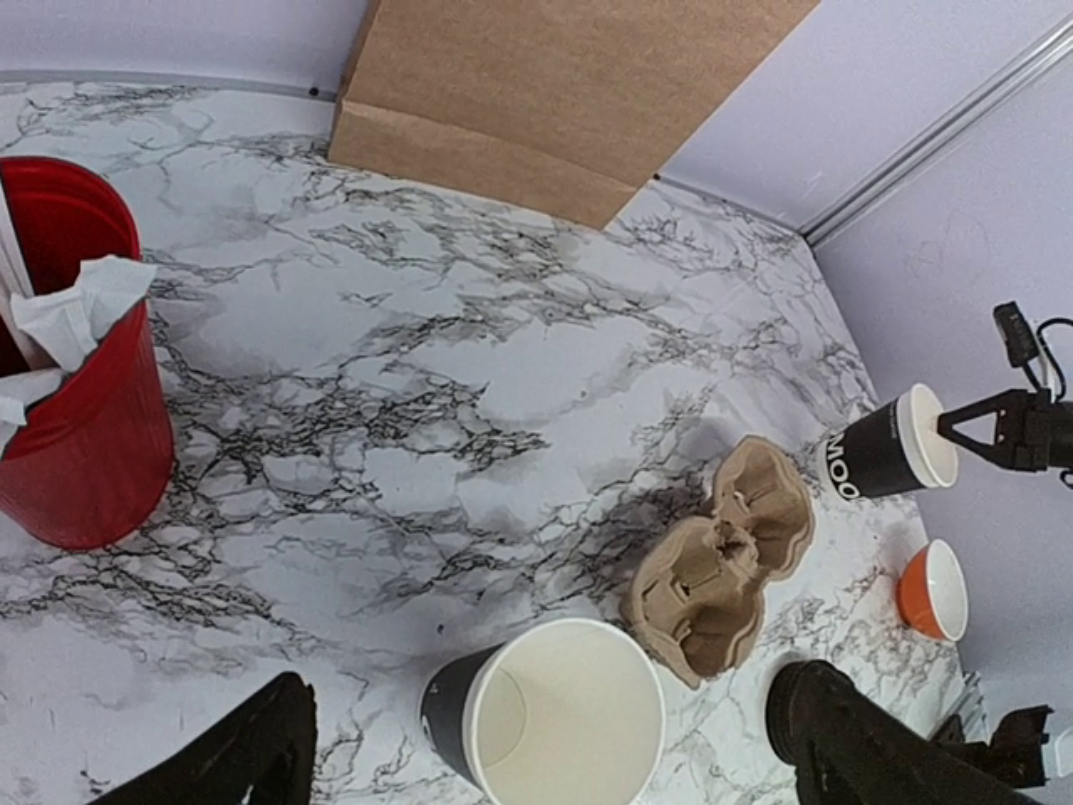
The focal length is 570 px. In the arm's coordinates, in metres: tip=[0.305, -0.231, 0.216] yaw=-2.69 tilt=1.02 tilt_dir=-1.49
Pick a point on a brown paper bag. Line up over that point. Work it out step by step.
Brown paper bag: pixel (542, 104)
Spot straight below the gripper: (346, 688)
Offset right in the image ≈ 0.057 m
Offset up in the image ≈ 0.374 m
Image right, in the arm's axes = (cos(yaw), sin(yaw)) = (cos(-2.69), sin(-2.69)) = (-0.900, -0.436)
Image up, in the arm's axes = (-sin(yaw), cos(yaw)) = (0.436, -0.900)
Move = offset right × image right + offset up × image up = 0.057 × (-0.900, -0.436) + 0.374 × (0.436, -0.900) = (0.112, -0.361) m
Target = tip + move = (0.305, -0.231) + (0.112, -0.361) = (0.417, -0.592) m
Distance to move = √(0.112² + (-0.361)²) = 0.378 m
Lined up already (within 0.02 m)? 0.378 ≥ 0.02, so no
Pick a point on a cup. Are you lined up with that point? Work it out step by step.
Cup: pixel (892, 451)
Spot straight below the gripper: (346, 688)
Offset right in the image ≈ 0.361 m
Offset up in the image ≈ 0.155 m
Image right, in the arm's axes = (cos(yaw), sin(yaw)) = (cos(-2.69), sin(-2.69)) = (-0.900, -0.436)
Image up, in the arm's axes = (-sin(yaw), cos(yaw)) = (0.436, -0.900)
Move = offset right × image right + offset up × image up = 0.361 × (-0.900, -0.436) + 0.155 × (0.436, -0.900) = (-0.257, -0.297) m
Target = tip + move = (0.305, -0.231) + (-0.257, -0.297) = (0.048, -0.528) m
Distance to move = √((-0.257)² + (-0.297)²) = 0.393 m
Lined up (within 0.02 m)? 0.393 ≥ 0.02, so no
